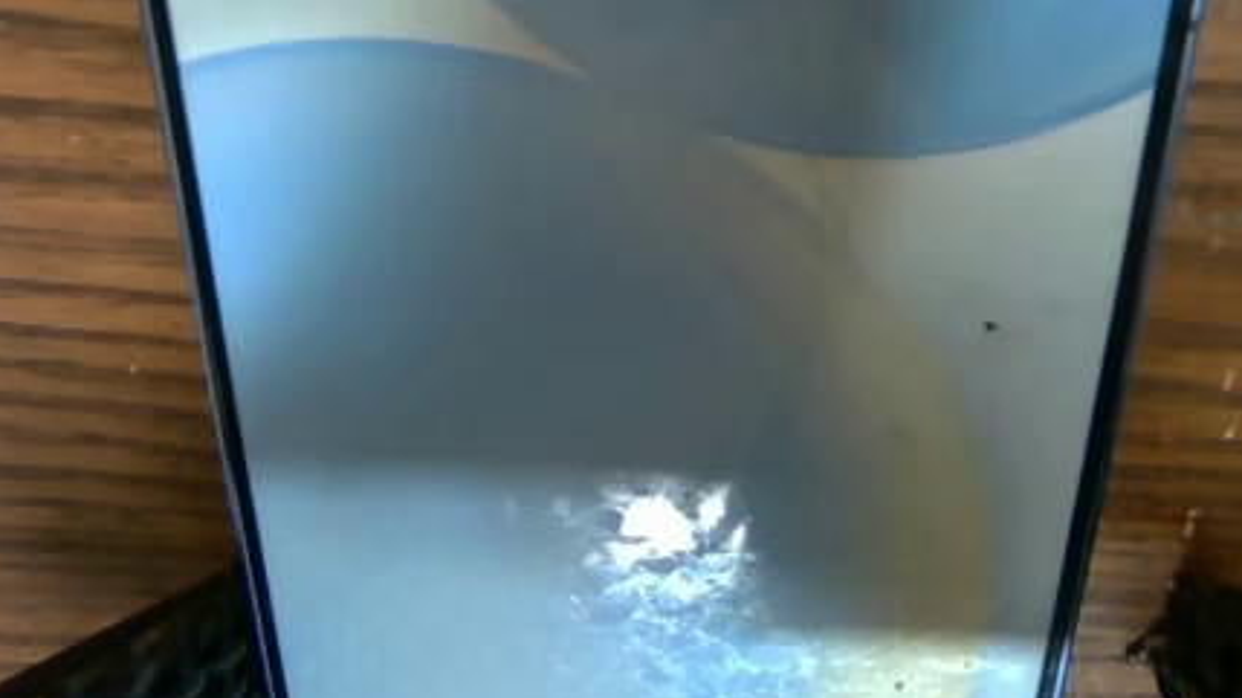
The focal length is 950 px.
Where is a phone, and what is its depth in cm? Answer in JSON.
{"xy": [670, 99], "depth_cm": 7.1}
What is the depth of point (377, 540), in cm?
8.5
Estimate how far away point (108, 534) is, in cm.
9.4
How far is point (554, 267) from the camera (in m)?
0.075
